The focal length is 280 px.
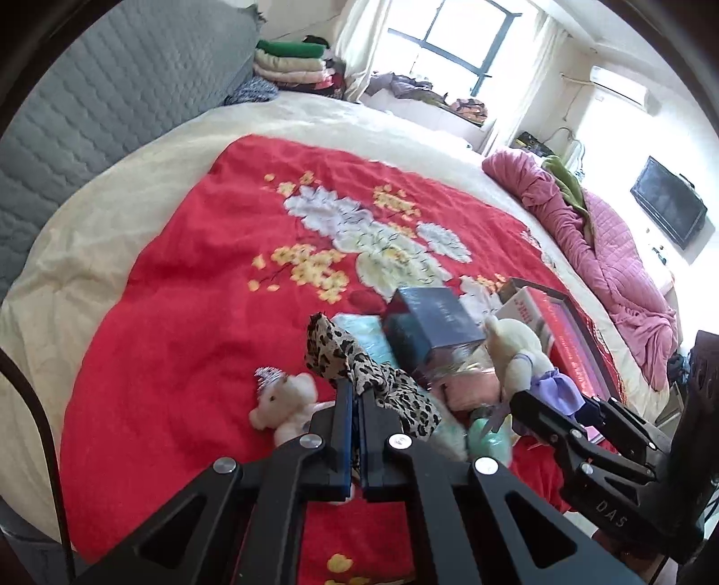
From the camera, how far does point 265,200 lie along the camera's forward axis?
39.2 centimetres

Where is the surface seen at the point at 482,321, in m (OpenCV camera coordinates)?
(0.169, 0.038, 0.353)

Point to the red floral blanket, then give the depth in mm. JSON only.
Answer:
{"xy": [179, 315], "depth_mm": 214}

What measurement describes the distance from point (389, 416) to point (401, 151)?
3.147ft

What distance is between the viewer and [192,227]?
27.8cm

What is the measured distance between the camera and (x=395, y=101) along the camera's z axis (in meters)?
2.332

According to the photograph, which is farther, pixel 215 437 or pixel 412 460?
pixel 215 437

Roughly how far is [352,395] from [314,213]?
14.25 inches

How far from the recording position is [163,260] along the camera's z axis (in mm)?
247

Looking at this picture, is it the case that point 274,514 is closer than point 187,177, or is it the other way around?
point 274,514

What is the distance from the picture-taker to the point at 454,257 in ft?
1.494

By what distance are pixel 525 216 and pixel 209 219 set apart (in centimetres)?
106.7

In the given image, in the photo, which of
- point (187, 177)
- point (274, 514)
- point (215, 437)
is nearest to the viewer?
point (274, 514)

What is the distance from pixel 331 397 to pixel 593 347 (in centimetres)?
53.4

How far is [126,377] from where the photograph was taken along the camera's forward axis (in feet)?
0.506

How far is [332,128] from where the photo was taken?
83.6cm

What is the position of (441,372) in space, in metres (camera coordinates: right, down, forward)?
(0.083, 0.079, 0.261)

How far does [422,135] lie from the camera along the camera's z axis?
1293 mm

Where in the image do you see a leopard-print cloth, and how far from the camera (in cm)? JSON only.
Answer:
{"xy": [359, 369], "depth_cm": 12.1}
